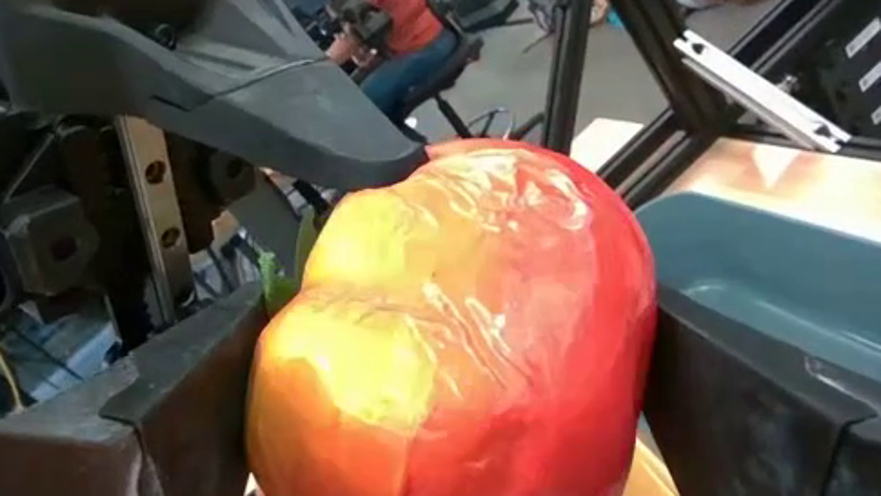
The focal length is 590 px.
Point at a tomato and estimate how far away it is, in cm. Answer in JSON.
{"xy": [464, 351], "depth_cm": 7.9}
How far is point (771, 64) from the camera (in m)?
0.56
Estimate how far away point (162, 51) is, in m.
0.11
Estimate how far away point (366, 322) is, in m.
0.08
